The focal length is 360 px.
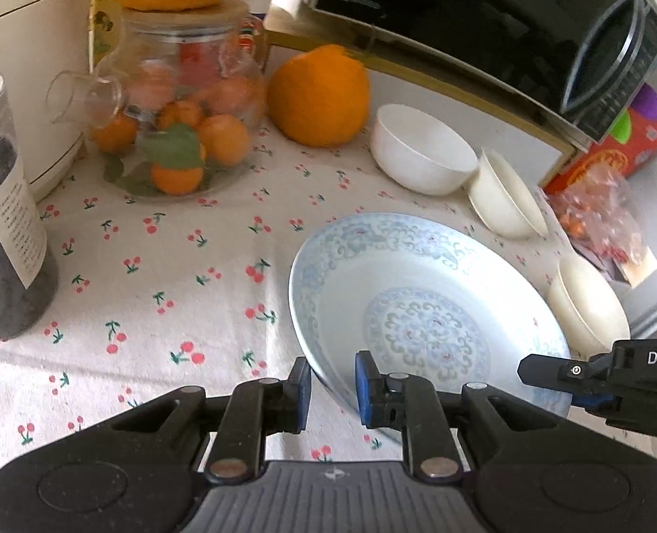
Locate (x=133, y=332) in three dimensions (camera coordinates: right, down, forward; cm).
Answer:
(-10.3, 3.4, 16.6)

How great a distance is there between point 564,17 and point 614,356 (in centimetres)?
39.1

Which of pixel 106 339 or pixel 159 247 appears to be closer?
pixel 106 339

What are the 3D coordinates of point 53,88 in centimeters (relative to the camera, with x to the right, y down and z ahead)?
(-14.3, -9.5, 12.7)

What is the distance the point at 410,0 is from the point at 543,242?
1.025 feet

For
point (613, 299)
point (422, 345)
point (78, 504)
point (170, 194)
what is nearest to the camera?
point (78, 504)

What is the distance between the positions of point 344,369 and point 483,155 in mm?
251

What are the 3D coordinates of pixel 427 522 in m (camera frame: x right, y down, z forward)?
(0.015, 0.040, 0.043)

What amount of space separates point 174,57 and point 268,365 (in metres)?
0.186

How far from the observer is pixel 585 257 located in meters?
0.586

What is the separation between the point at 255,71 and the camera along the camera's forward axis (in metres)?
0.235

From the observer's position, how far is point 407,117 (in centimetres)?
34.9

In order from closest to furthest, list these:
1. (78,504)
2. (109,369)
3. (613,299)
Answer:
(78,504)
(109,369)
(613,299)

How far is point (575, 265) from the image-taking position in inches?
11.94

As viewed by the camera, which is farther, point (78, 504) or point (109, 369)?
point (109, 369)

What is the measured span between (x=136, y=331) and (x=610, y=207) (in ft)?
2.579

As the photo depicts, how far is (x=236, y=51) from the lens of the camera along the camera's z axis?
0.671 feet

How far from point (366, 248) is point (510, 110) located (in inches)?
14.68

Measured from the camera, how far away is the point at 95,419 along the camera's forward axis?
132 mm

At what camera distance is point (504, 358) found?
201 mm

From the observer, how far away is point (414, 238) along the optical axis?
23.2cm

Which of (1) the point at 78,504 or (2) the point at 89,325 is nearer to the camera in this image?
(1) the point at 78,504

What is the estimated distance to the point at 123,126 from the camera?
188 mm
